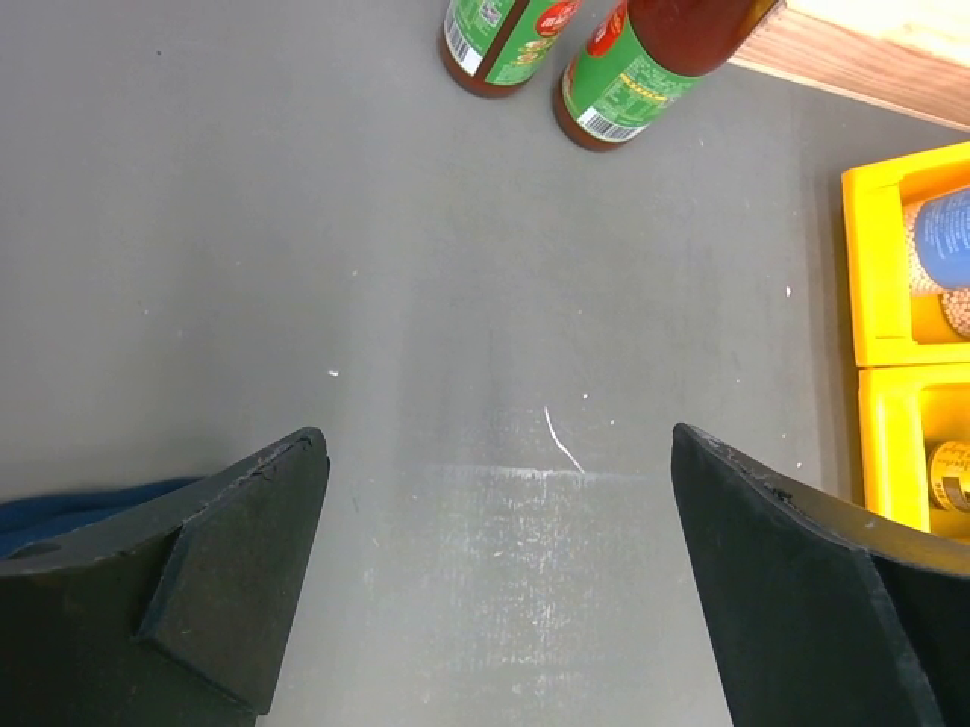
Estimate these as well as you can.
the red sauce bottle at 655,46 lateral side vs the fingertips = right
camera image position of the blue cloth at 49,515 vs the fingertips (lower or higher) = lower
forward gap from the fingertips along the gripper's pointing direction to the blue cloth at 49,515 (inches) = 0.7
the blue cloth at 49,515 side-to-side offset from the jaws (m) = left 0.172
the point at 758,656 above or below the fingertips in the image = below
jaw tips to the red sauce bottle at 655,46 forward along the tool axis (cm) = 17.9
